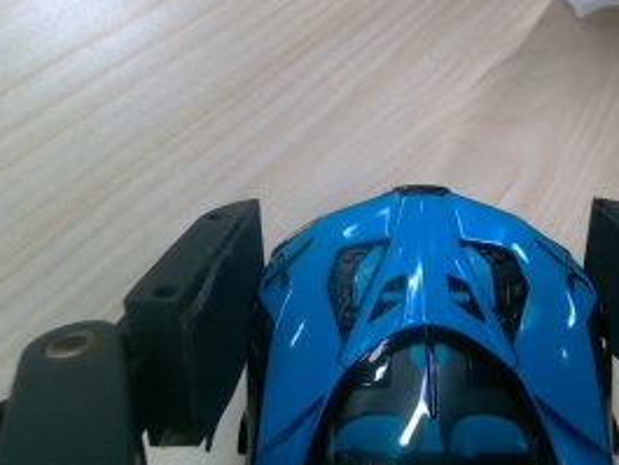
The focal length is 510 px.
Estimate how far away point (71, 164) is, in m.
0.147
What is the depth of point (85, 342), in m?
0.063
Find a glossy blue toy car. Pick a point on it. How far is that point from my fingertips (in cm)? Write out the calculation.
Where the fingertips would meet: pixel (419, 234), depth ≈ 11.4 cm
Glossy blue toy car: pixel (428, 358), depth ≈ 7.3 cm
Ahead = object depth − fingertip depth = 7.3 − 11.4 = -4.1 cm
Right of the fingertips ≈ -0.2 cm
Down from the fingertips ≈ 1.5 cm
Total distance = √(ahead² + right² + down²) = √((-4.1)² + (-0.2)² + 1.5²) = 4.4 cm
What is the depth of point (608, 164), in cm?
16.5
